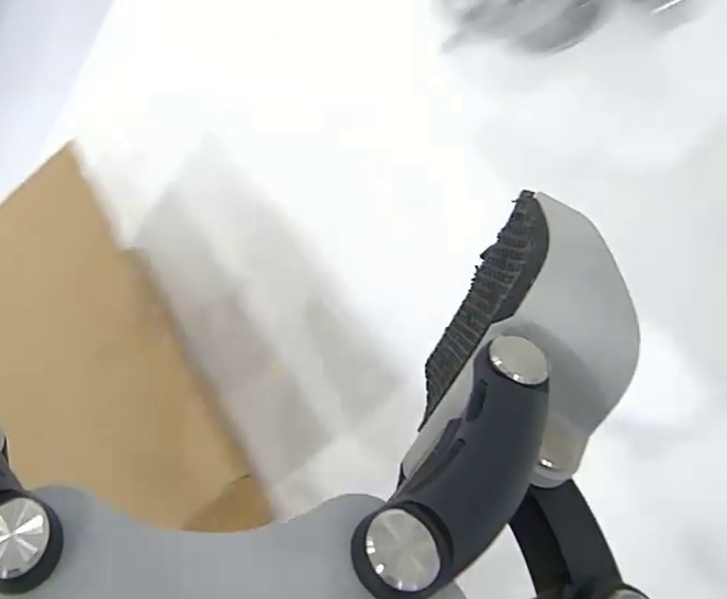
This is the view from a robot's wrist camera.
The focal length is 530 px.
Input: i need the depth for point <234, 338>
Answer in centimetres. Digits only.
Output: 38.2
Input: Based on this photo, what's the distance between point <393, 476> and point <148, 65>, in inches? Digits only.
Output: 14.5
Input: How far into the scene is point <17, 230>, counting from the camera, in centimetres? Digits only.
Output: 28.5
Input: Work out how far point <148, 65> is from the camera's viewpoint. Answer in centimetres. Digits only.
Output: 41.0
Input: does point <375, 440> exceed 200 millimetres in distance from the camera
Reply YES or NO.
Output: YES
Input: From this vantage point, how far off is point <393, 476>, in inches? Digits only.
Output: 12.7
